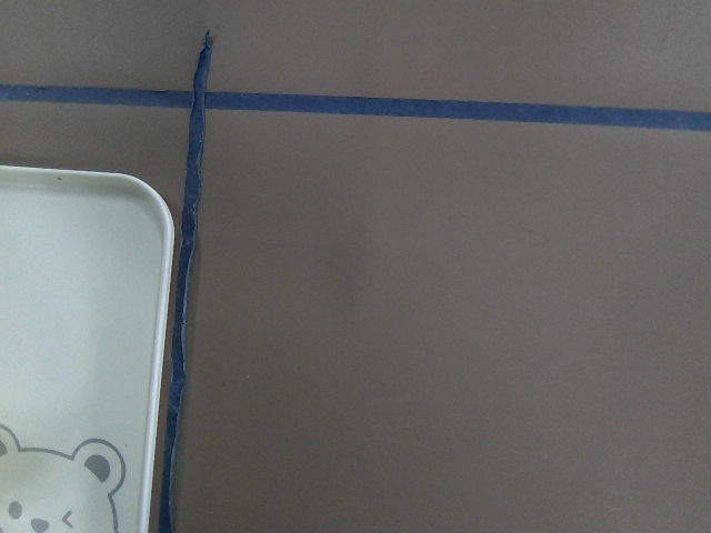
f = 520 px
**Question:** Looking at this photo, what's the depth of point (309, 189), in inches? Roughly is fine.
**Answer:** Approximately 12 inches.

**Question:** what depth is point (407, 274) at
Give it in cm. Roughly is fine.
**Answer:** Approximately 29 centimeters.

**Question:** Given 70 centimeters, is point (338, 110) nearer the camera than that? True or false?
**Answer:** True.

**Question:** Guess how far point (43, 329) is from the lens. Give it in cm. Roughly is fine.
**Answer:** Approximately 31 centimeters.

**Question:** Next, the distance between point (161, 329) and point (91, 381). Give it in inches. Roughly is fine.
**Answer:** Approximately 2 inches.

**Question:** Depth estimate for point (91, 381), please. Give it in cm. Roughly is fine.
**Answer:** Approximately 30 centimeters.

